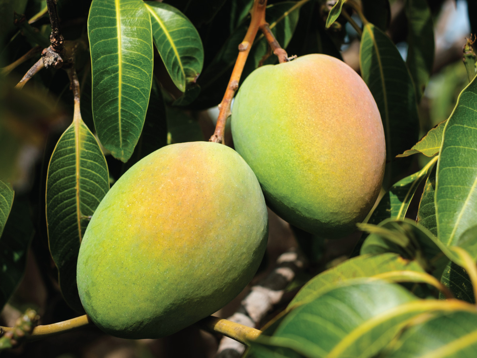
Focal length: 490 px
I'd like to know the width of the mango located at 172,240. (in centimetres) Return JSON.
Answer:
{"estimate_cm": 10.2}
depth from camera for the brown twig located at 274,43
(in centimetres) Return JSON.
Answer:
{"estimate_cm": 29.8}
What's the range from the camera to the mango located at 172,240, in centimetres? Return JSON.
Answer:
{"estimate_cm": 21.9}
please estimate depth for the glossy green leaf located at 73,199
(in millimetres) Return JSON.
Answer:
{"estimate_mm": 276}
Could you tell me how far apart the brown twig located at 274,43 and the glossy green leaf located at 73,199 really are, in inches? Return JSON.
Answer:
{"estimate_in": 5.9}
